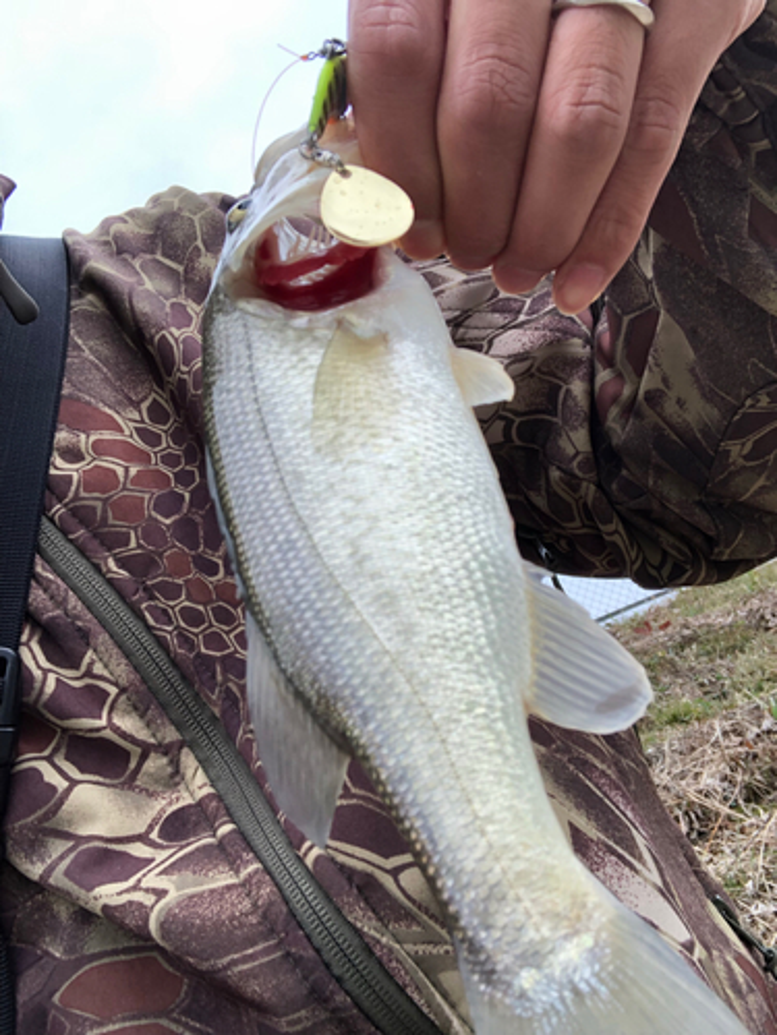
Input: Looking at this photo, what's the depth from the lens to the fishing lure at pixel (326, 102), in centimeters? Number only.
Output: 19.9
